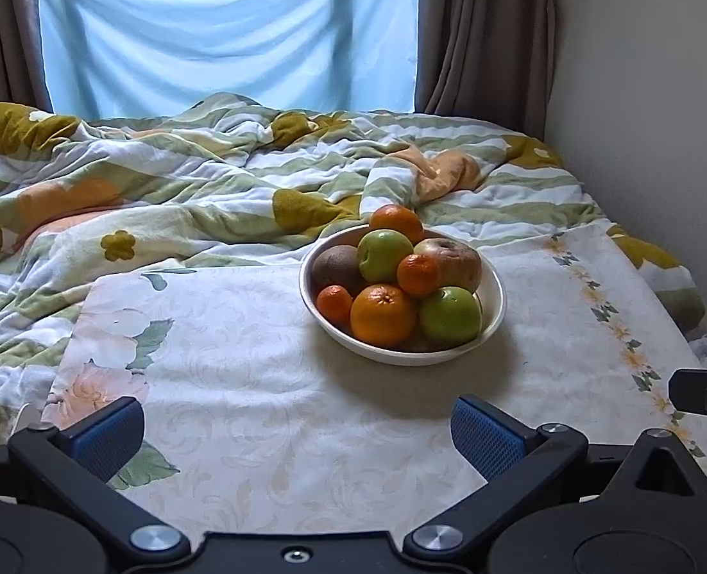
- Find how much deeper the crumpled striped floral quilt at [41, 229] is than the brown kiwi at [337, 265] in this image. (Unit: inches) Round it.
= 15
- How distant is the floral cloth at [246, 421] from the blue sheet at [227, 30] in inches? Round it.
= 57
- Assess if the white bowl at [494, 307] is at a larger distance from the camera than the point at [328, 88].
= nope
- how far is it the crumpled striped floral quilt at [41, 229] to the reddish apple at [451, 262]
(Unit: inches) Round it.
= 32
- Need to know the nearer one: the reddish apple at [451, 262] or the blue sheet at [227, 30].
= reddish apple
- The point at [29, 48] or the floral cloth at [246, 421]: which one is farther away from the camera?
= point at [29, 48]
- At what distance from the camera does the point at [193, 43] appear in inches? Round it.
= 55
